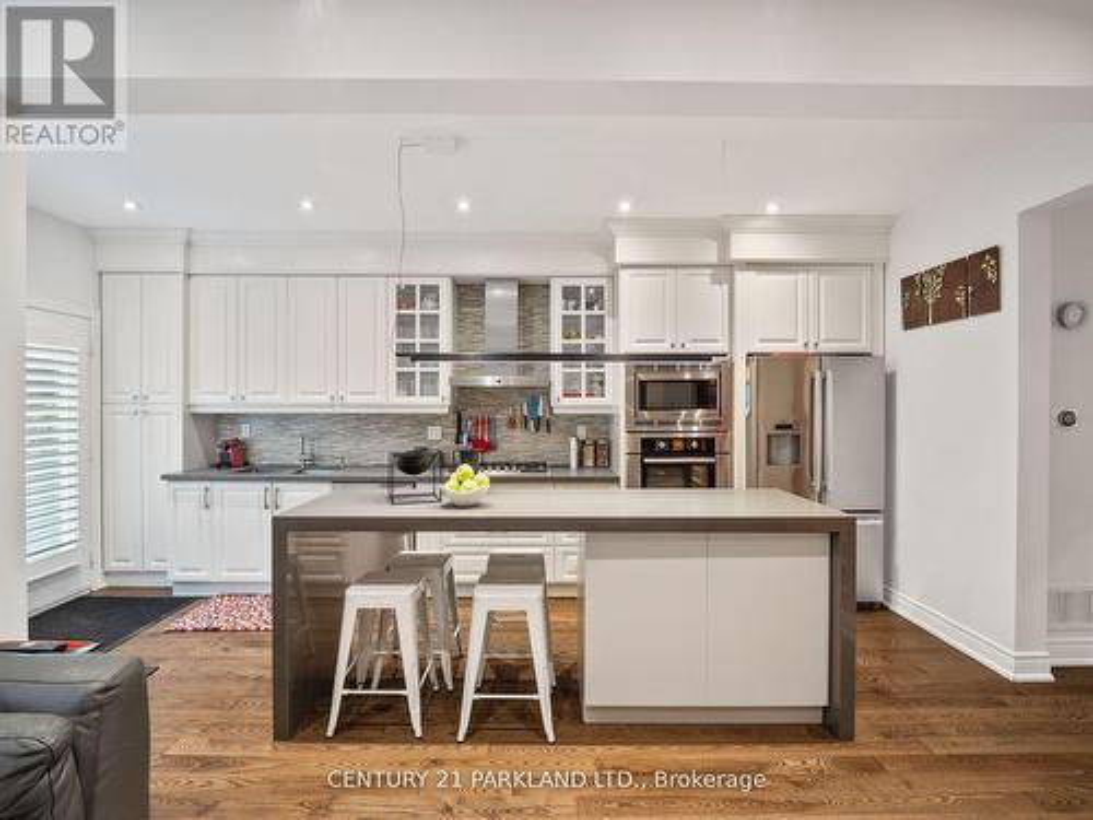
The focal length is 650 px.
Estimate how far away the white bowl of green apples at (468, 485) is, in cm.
295.1
